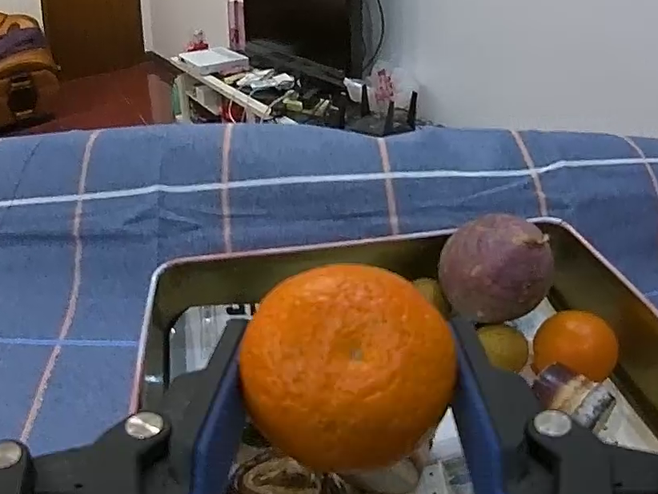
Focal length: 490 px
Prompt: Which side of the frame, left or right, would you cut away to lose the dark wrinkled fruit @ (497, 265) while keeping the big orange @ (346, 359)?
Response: Right

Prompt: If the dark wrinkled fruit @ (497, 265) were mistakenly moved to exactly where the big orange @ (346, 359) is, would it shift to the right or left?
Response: Left

